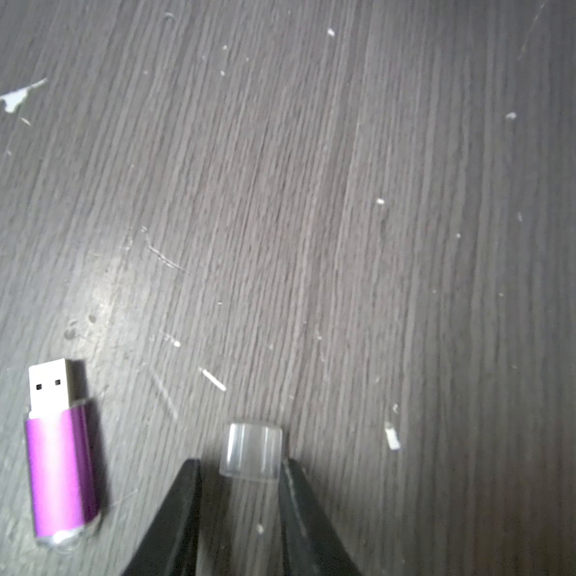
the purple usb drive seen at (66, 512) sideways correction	Left 0.052 m
